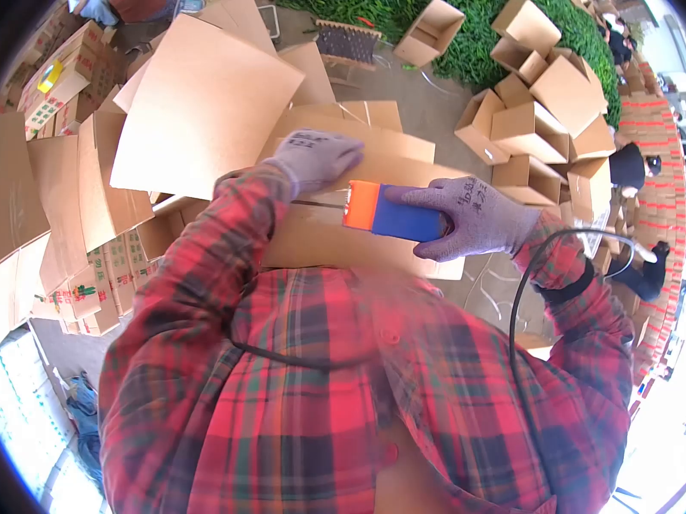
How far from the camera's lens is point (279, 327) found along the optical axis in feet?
0.613

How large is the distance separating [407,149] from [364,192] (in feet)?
1.587

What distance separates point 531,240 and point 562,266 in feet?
0.162

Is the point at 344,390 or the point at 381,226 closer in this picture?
the point at 344,390

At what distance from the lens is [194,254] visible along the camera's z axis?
22.2 centimetres

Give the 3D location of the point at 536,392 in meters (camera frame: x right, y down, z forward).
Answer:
(0.166, 0.118, 0.159)

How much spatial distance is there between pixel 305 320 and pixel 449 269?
1.074 ft

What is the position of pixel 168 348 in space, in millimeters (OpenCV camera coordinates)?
(-135, 69, 160)

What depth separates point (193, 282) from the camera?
0.709 ft

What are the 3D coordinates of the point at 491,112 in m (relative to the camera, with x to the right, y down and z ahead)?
(0.805, -0.811, 1.125)

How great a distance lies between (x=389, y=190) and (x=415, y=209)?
0.037 meters

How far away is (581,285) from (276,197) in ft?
1.207

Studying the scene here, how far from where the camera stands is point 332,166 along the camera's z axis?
1.045 ft

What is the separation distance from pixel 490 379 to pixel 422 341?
0.067 metres

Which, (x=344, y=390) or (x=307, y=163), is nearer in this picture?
(x=344, y=390)

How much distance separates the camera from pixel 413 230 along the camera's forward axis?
0.288 m

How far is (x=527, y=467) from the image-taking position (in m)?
0.104

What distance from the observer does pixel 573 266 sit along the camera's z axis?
20.9cm

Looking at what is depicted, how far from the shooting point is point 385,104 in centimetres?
71.9

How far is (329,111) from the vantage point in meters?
0.680
